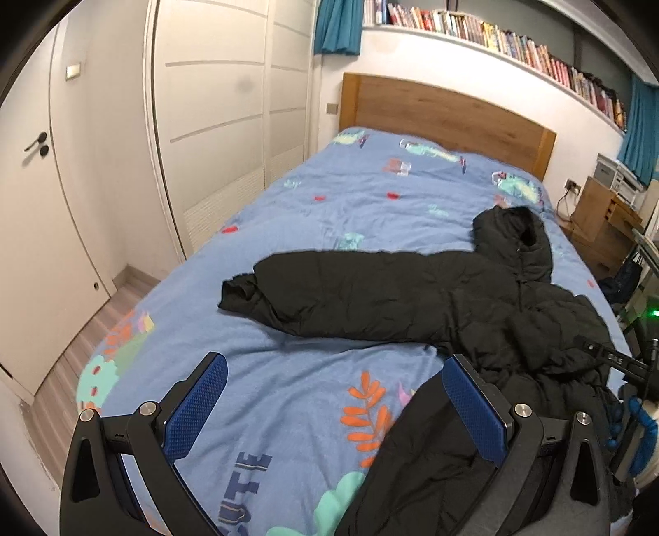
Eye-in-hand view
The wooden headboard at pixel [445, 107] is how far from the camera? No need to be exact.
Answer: About 51 in.
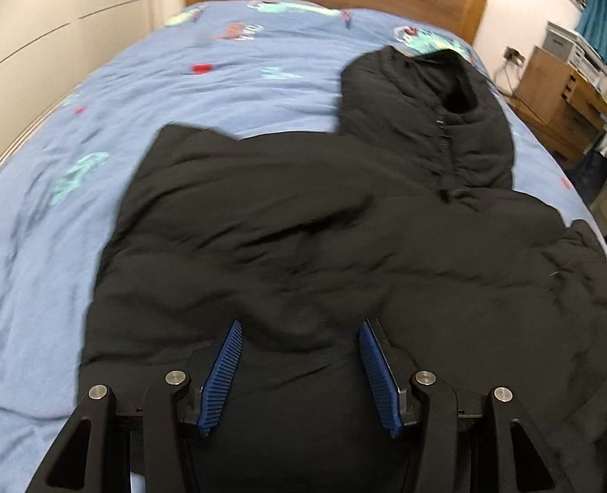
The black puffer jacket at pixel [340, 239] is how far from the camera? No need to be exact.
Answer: About 7 in.
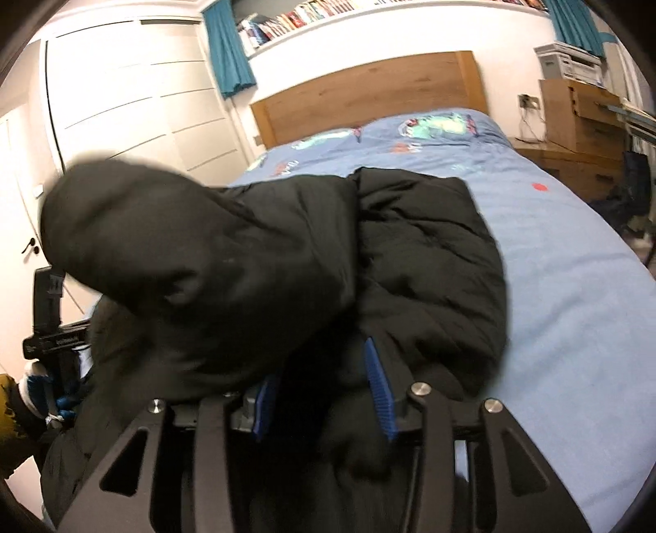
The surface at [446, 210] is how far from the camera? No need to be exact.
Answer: About 8 in.
